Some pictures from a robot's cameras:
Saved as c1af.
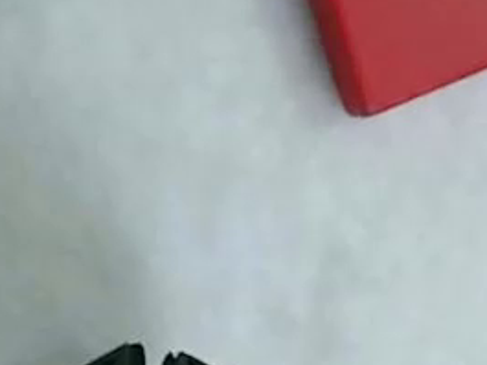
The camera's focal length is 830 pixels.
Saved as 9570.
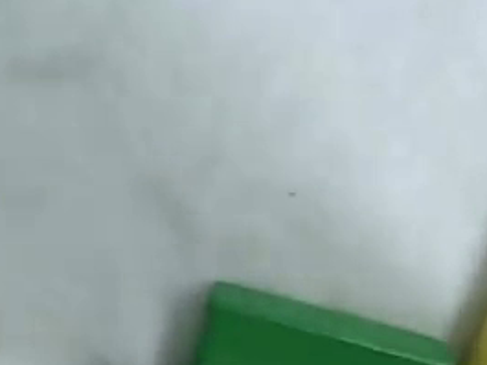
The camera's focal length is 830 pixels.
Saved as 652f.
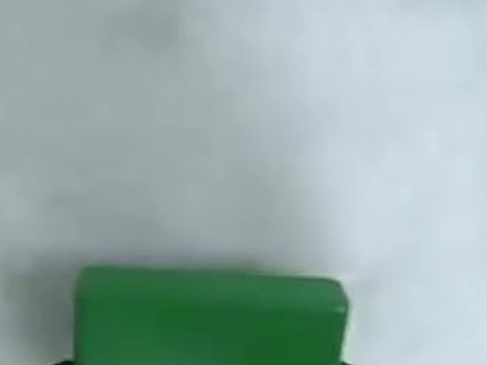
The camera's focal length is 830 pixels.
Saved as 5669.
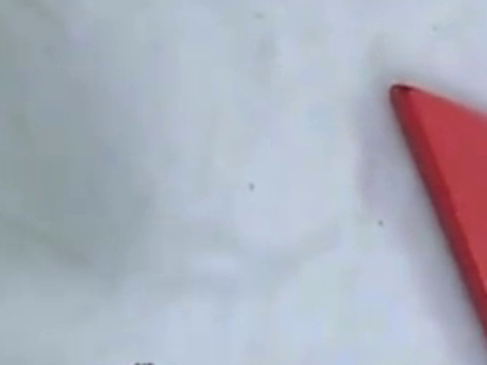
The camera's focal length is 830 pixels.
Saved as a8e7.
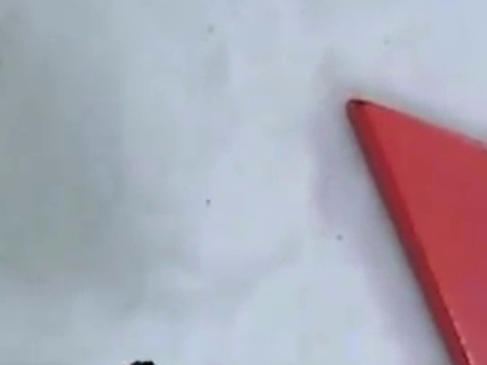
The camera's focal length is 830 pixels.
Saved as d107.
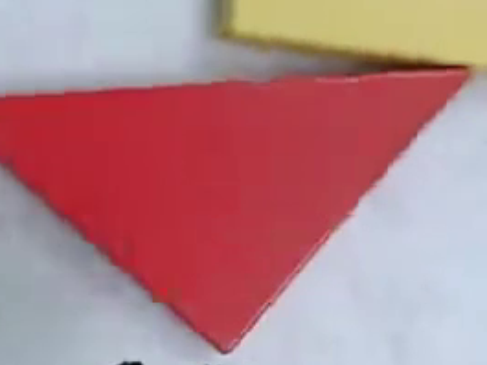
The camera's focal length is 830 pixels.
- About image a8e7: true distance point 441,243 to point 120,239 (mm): 58
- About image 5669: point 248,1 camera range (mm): 149
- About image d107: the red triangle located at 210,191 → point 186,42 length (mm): 29
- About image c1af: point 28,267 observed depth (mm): 127
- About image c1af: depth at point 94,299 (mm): 130
